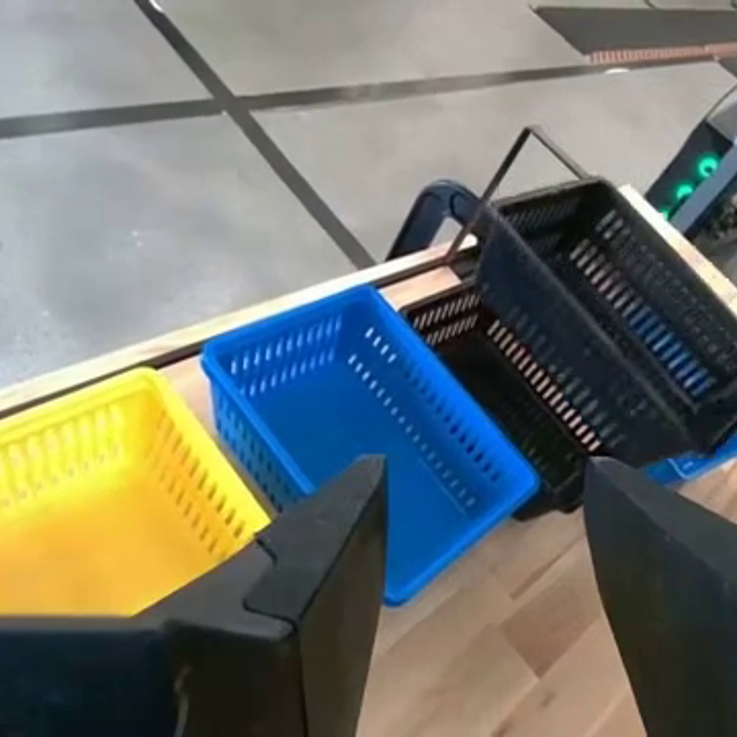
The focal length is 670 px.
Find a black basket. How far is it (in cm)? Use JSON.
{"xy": [467, 336], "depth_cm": 51.0}
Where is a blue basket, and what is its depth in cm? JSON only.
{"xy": [336, 389], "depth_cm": 41.8}
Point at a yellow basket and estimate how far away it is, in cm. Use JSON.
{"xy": [62, 512], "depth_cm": 31.3}
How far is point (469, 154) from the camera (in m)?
2.556
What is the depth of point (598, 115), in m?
3.246
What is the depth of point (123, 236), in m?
1.665
